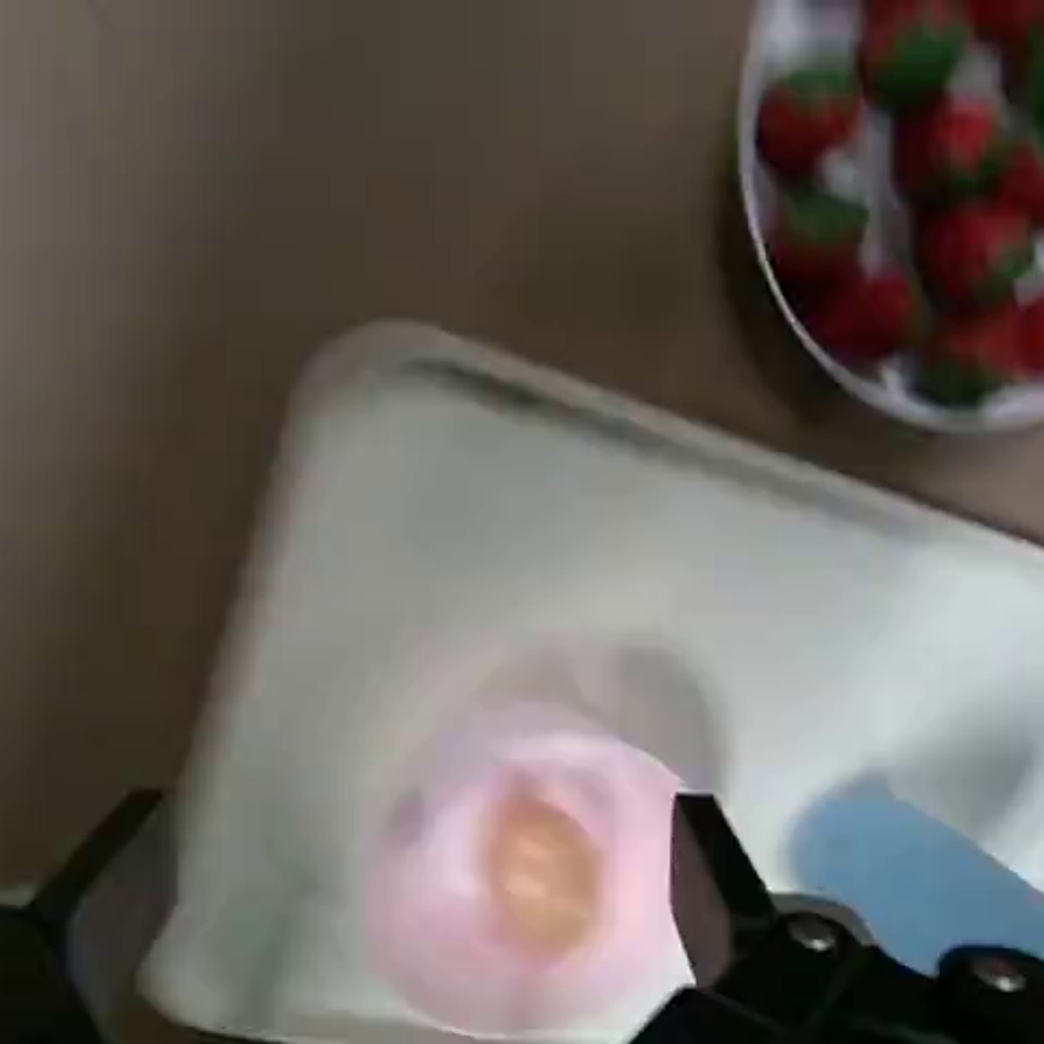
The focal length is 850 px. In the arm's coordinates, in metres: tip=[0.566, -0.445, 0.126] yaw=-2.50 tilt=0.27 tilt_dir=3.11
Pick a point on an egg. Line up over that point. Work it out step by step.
Egg: pixel (536, 864)
Spot straight below the gripper: (371, 576)
Offset right in the image ~ 0.055 m
Offset up in the image ~ -0.112 m
Image right, in the arm's axes = (cos(yaw), sin(yaw)) = (cos(-2.50), sin(-2.50)) = (-0.801, -0.598)
Image up, in the arm's axes = (-sin(yaw), cos(yaw)) = (0.598, -0.801)
Move = offset right * image right + offset up * image up = 0.055 * (-0.801, -0.598) + (-0.112) * (0.598, -0.801) = (-0.111, 0.057) m
Target = tip + move = (0.566, -0.445) + (-0.111, 0.057) = (0.455, -0.388) m
Distance to move = sqrt((-0.111)**2 + 0.057**2) = 0.125 m
Lined up to begin with (within 0.02 m)? 0.125 >= 0.02, so no
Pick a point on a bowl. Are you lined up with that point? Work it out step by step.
Bowl: pixel (492, 916)
Spot straight below the gripper: (371, 576)
Offset right in the image ~ 0.038 m
Offset up in the image ~ -0.131 m
Image right, in the arm's axes = (cos(yaw), sin(yaw)) = (cos(-2.50), sin(-2.50)) = (-0.801, -0.598)
Image up, in the arm's axes = (-sin(yaw), cos(yaw)) = (0.598, -0.801)
Move = offset right * image right + offset up * image up = 0.038 * (-0.801, -0.598) + (-0.131) * (0.598, -0.801) = (-0.109, 0.082) m
Target = tip + move = (0.566, -0.445) + (-0.109, 0.082) = (0.457, -0.363) m
Distance to move = sqrt((-0.109)**2 + 0.082**2) = 0.136 m
Lined up (within 0.02 m)? 0.136 >= 0.02, so no
